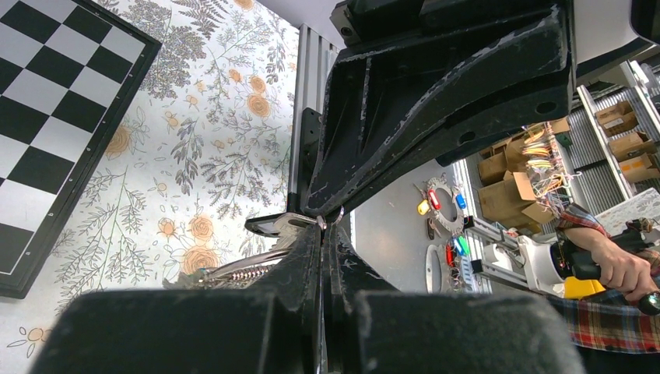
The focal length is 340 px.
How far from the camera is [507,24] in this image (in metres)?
0.12

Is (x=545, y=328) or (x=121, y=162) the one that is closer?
(x=545, y=328)

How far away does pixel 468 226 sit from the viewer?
812 millimetres

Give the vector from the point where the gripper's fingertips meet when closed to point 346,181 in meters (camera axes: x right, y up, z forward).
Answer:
(0.009, 0.023, 0.002)

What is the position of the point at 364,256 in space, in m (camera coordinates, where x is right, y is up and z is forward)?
(0.055, -0.109, 0.553)

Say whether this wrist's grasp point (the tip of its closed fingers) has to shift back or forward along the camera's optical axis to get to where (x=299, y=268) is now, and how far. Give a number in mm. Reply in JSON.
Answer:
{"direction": "back", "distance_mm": 56}

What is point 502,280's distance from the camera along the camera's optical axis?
0.84 meters

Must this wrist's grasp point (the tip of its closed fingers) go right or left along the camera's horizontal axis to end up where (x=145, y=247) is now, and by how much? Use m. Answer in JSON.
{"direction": "left", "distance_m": 0.191}

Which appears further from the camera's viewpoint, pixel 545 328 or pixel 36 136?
pixel 36 136

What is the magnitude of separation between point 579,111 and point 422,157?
429.2cm

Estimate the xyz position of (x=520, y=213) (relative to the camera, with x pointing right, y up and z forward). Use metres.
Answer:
(1.588, -0.189, 2.797)

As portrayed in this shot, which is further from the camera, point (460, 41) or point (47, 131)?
point (47, 131)

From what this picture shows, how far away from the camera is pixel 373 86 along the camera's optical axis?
0.16 meters

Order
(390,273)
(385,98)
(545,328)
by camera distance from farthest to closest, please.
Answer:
(390,273) → (385,98) → (545,328)

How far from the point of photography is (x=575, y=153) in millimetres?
3421

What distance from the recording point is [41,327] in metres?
0.27

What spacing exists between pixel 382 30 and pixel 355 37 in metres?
0.01

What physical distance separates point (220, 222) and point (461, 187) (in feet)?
2.23

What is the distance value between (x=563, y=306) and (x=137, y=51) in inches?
42.56

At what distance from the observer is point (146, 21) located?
1.443ft

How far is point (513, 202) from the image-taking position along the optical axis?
9.193 ft

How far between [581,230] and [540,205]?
7.006 feet

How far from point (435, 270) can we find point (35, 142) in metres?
0.64

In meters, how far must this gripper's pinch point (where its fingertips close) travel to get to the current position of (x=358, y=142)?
0.04

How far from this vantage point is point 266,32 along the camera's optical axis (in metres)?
0.59

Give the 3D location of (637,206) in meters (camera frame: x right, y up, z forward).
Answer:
(2.368, -0.126, 2.566)

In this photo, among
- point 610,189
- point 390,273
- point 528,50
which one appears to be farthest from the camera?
point 610,189
